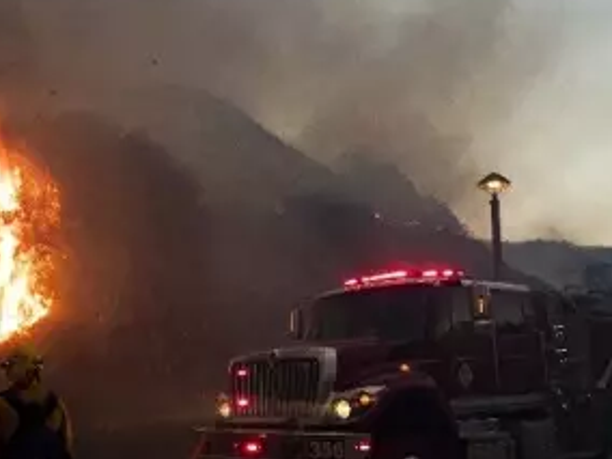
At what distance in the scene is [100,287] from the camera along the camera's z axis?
34.7 metres

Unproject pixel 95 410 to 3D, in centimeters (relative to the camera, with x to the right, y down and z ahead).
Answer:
(-552, 476, 2350)

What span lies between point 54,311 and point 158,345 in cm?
402

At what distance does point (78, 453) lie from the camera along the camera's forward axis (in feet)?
49.5

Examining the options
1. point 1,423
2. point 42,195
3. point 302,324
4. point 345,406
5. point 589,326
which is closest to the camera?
point 1,423

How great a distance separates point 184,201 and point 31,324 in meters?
21.9

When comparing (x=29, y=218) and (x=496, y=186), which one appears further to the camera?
(x=29, y=218)

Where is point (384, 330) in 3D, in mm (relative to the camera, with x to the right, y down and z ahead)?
(851, 1115, 10163)

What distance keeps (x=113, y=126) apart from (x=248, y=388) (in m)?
38.5

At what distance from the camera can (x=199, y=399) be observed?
27576mm

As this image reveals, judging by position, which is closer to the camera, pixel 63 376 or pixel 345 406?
pixel 345 406

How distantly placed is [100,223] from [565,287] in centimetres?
3095

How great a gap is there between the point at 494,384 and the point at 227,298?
110 feet

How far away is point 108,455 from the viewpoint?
50.0ft

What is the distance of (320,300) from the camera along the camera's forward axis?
10.8m

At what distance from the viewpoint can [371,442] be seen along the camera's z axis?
8567 millimetres

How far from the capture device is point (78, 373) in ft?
88.0

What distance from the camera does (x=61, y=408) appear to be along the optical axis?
598cm

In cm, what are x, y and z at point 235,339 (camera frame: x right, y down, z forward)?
(-279, 435, 3611)

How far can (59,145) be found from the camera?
141ft

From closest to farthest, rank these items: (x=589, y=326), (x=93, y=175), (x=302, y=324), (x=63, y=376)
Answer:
(x=302, y=324)
(x=589, y=326)
(x=63, y=376)
(x=93, y=175)

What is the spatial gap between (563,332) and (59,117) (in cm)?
3504

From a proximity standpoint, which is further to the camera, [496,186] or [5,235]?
[5,235]
